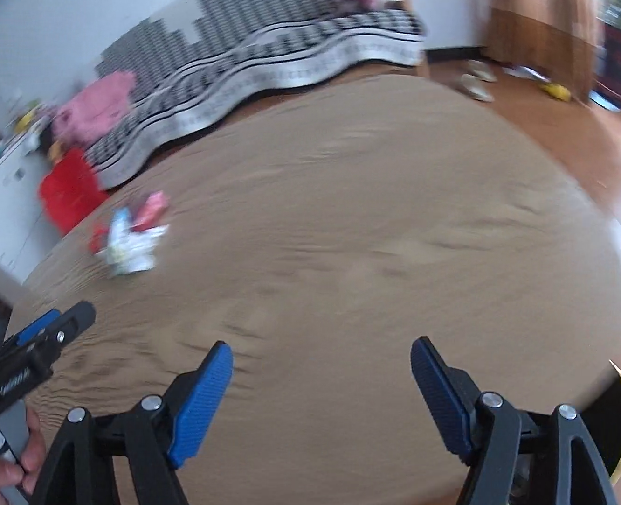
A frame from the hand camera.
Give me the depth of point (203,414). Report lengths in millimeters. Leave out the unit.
75
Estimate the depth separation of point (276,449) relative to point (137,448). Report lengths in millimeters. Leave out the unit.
93
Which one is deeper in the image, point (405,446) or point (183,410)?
point (405,446)
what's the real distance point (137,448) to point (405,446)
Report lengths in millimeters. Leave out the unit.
132
